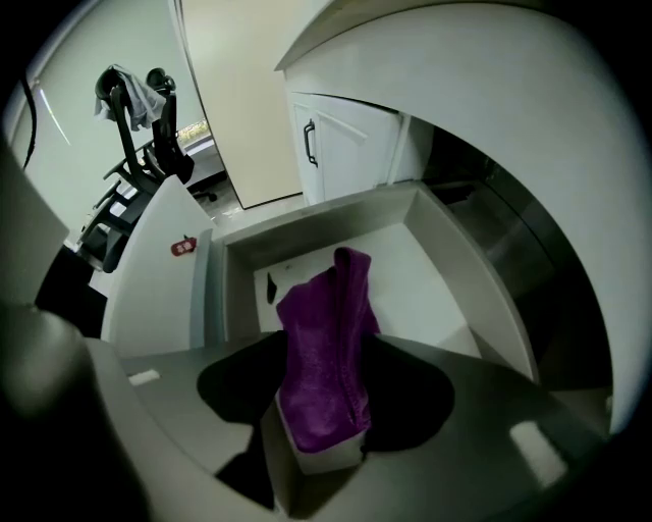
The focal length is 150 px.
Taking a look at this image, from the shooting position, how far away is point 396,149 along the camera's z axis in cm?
13.4

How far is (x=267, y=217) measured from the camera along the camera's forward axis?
1.034m

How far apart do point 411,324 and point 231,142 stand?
118.0cm

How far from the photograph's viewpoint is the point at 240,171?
0.877 m

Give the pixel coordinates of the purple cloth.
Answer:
(326, 346)

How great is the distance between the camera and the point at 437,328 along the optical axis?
127mm

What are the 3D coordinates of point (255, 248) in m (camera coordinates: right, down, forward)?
(-0.072, -0.011, 0.154)

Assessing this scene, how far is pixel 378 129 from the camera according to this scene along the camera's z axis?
13.1 centimetres

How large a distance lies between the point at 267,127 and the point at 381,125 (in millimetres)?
969

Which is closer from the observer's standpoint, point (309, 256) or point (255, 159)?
point (309, 256)

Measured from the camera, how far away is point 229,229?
100.7 cm

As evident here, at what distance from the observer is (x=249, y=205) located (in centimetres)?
107.1

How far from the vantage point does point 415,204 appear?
160 millimetres

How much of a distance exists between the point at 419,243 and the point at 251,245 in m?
0.195

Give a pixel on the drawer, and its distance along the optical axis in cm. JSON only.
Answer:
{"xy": [433, 241], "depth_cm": 15.0}

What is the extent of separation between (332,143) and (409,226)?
215 mm

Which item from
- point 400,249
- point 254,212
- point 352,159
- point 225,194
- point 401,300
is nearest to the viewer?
point 401,300

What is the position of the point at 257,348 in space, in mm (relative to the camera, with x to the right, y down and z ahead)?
(-34, 45, 68)

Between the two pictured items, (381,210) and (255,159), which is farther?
(255,159)
